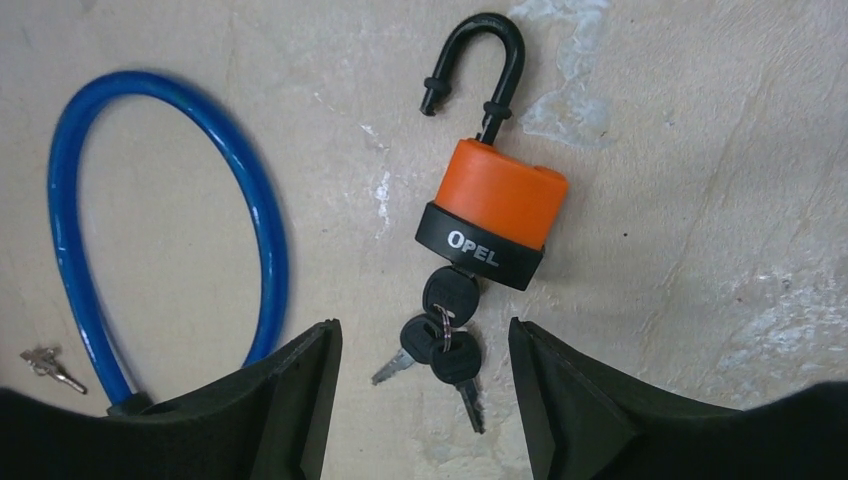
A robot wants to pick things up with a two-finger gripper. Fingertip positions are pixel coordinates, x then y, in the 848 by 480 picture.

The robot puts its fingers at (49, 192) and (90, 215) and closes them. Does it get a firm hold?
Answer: Yes

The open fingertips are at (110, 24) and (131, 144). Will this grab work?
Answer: Yes

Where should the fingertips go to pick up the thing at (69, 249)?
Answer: [[84, 66], [110, 132]]

